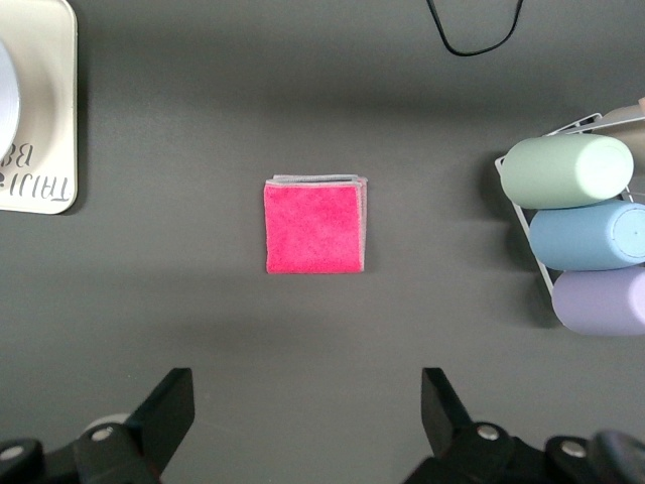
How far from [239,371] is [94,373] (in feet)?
0.665

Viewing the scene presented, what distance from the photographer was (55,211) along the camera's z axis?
500mm

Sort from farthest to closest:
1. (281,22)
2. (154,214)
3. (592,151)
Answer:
(154,214)
(281,22)
(592,151)

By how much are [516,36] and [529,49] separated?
0.022m

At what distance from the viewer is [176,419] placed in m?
0.135

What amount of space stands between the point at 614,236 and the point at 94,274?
58.6 centimetres

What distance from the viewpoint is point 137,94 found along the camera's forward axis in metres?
0.482

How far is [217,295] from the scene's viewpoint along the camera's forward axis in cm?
51.1

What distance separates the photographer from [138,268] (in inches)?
20.08

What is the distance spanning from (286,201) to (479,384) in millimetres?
349

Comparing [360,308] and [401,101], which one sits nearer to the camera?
[401,101]

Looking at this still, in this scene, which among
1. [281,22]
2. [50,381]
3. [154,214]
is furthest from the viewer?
[50,381]

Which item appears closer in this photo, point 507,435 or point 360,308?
point 507,435

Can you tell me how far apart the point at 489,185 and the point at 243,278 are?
1.091 feet

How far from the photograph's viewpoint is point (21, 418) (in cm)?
54.5

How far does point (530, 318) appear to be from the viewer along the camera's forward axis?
1.647 ft

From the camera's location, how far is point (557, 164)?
13.53 inches

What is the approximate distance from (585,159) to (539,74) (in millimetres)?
198

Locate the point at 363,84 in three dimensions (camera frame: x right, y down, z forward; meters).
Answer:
(0.045, -0.193, 0.471)

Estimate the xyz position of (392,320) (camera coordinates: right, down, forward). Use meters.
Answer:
(0.087, 0.100, 0.508)

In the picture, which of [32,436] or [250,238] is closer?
[250,238]

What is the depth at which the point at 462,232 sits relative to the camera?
1.609 ft

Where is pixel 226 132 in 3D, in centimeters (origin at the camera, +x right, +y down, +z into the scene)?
(-12.4, -13.8, 48.4)
